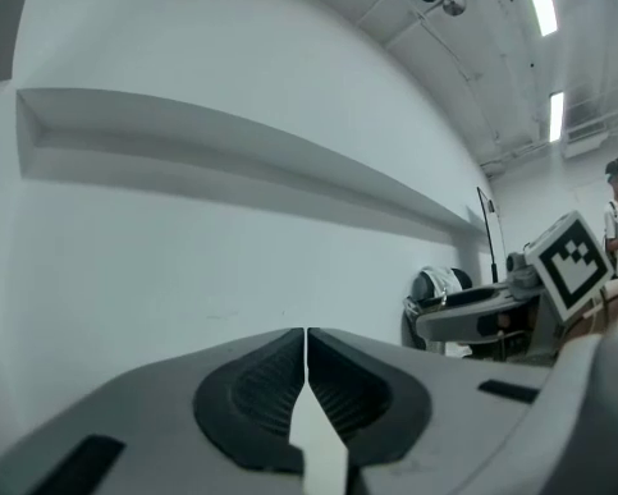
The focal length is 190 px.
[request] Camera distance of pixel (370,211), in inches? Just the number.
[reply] 33.0
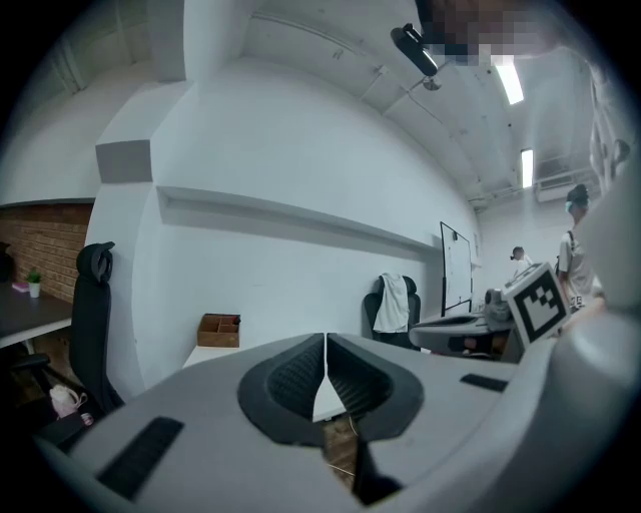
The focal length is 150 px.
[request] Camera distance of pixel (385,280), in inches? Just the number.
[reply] 45.6
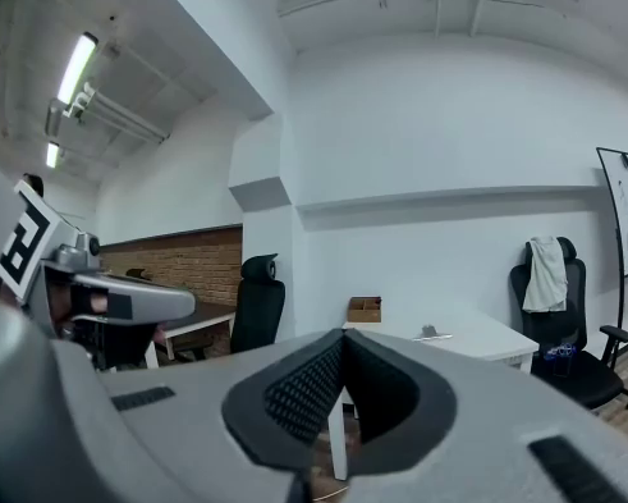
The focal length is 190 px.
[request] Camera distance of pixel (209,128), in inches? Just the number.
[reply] 71.7
